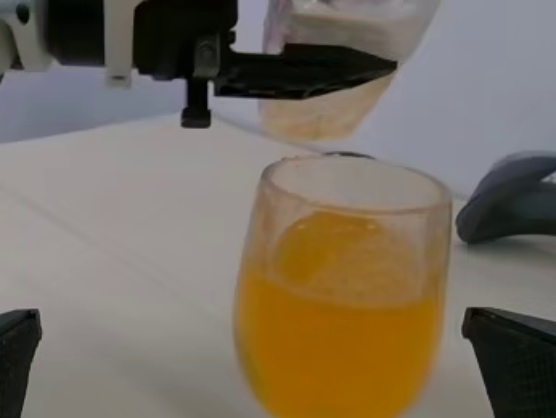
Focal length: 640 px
Need to know the nearer one: the orange drink at <333, 341> or the surface at <95, 8>. Format: JSON

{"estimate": "orange drink at <333, 341>"}

Depth of the surface at <143, 225> from the viewer? I need it in centimeters. Format: JSON

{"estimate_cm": 55}

What's the depth of the surface at <26, 258> in this frame? I need it in centimeters. Format: JSON

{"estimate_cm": 47}

Please determine how far apart the orange drink at <333, 341> and the surface at <143, 225> are. I need it in centimeters. Format: JSON

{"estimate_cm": 39}

So is the surface at <275, 200> further from the camera than 40 centimetres, would you say? Format: JSON

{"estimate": false}

How long would a straight line from the surface at <441, 213> to the surface at <26, 258> be? I need it in centimeters. Format: JSON

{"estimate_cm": 37}

Straight-line distance, the surface at <362, 375> to the surface at <275, 200>? I need it in centimeters. Format: JSON

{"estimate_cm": 6}

